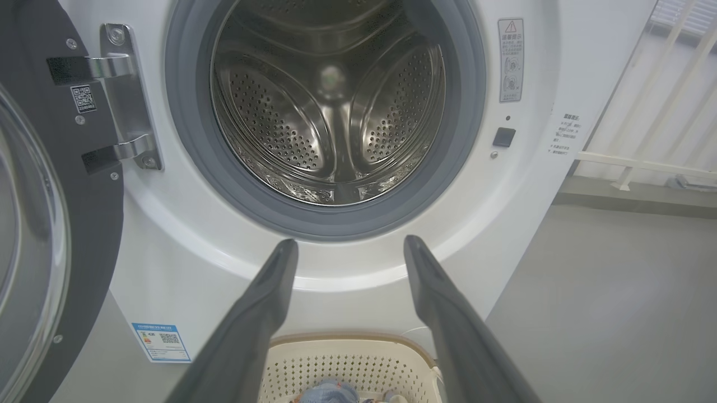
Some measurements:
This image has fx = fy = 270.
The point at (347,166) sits 69.1 cm from the camera.
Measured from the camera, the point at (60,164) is 19.9 cm away.
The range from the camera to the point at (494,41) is 27.3 cm.
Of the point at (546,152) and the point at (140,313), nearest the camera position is the point at (546,152).
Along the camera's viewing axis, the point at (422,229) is 38.8 cm out.
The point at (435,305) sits 7.6 cm from the camera.
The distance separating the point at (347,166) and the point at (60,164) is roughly 53.7 cm.
